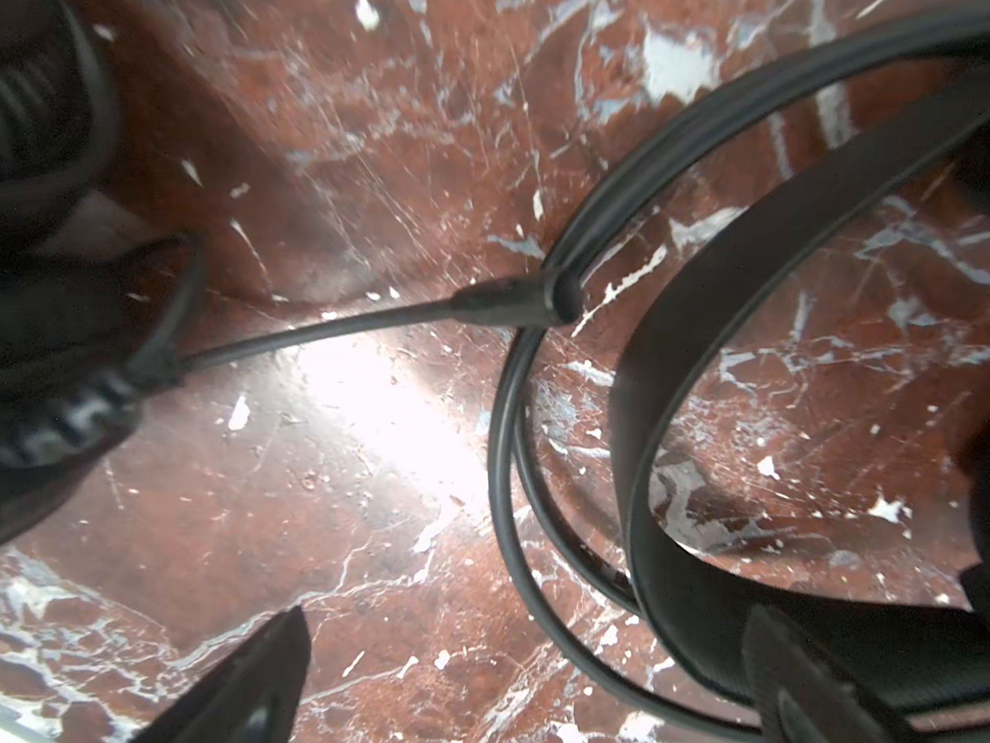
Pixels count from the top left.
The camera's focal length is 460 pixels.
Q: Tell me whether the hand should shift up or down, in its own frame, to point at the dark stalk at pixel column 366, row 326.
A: Up.
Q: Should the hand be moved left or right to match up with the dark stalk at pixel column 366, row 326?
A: Left.
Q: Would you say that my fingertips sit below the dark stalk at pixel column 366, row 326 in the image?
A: Yes.
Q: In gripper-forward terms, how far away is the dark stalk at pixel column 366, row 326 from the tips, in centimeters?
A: About 6.2 centimeters.
